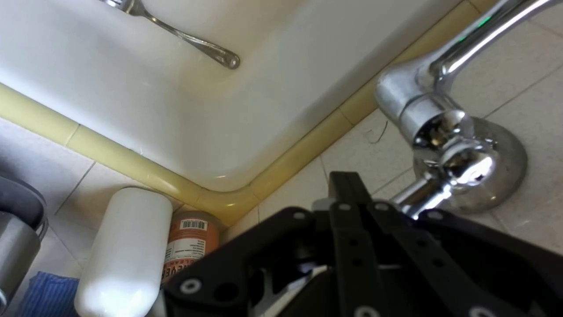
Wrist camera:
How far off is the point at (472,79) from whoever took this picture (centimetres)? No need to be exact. About 27 centimetres.
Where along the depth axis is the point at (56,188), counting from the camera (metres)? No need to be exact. About 0.36 metres.
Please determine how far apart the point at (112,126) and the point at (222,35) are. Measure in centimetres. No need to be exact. About 19 centimetres.
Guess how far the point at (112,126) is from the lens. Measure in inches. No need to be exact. About 14 inches.
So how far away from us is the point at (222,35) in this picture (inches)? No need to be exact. About 17 inches.
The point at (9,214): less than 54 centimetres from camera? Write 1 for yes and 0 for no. 1
